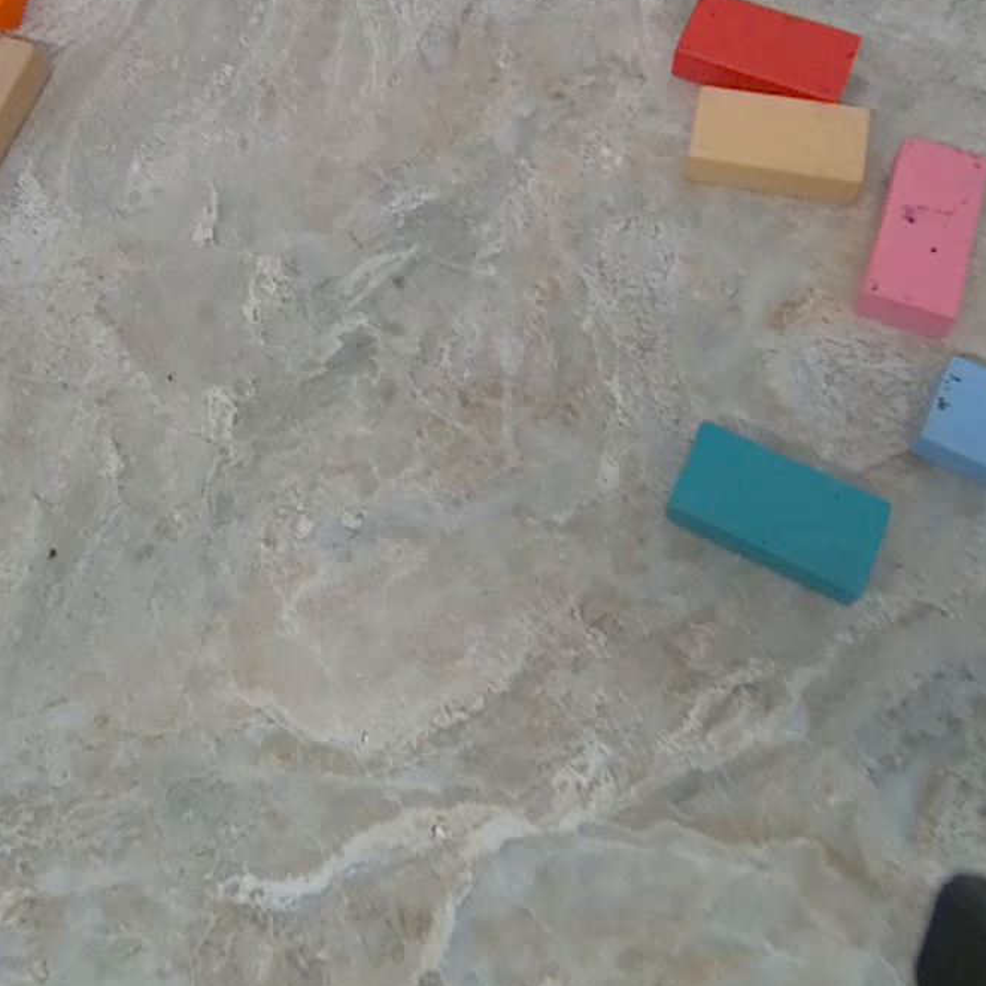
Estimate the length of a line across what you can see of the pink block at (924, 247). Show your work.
Actual span ≈ 6.4 cm
Opposite edges: (902, 328), (952, 148)
Span in pixels = √((952 - 902)² + (328 - 148)²) = 187 px
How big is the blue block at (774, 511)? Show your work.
Actual span ≈ 6.0 cm
Opposite edges: (684, 471), (876, 556)
Span in pixels = √((876 - 684)² + (556 - 471)²) = 210 px
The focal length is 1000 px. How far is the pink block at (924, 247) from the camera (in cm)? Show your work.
Depth = focal length × actual span / span in pixels = 1000 × 6.4 / 187 = 34.2 cm
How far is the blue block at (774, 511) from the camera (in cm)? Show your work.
Depth = focal length × actual span / span in pixels = 1000 × 6.0 / 210 = 28.6 cm
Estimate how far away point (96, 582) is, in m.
0.331
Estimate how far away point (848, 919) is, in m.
0.272
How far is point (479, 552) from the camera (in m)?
0.321
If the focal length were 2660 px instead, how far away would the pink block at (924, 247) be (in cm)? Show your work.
Depth = focal length × actual span / span in pixels = 2660 × 6.4 / 187 = 91.0 cm
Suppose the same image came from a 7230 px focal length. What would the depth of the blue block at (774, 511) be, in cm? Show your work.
Depth = focal length × actual span / span in pixels = 7230 × 6.0 / 210 = 206.6 cm
